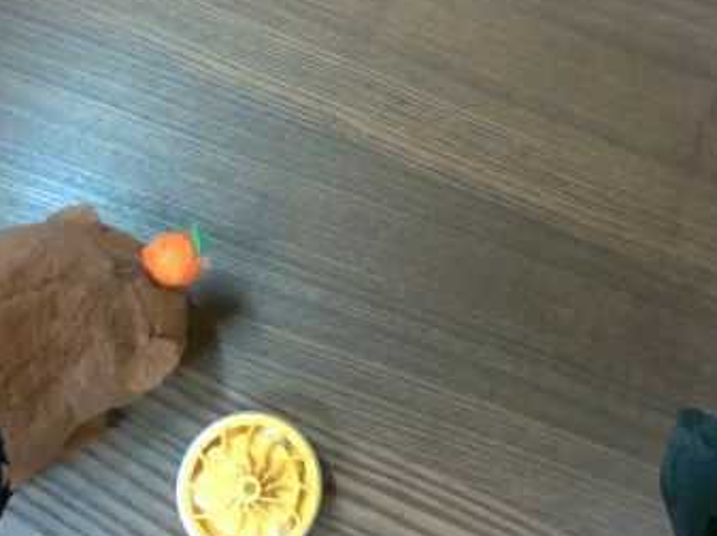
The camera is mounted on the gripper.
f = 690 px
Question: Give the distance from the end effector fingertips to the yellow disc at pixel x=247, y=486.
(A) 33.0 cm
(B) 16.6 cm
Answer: (B) 16.6 cm

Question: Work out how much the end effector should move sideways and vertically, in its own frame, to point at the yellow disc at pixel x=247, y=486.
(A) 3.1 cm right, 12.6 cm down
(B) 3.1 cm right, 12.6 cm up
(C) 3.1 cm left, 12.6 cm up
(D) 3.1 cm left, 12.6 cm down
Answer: (D) 3.1 cm left, 12.6 cm down

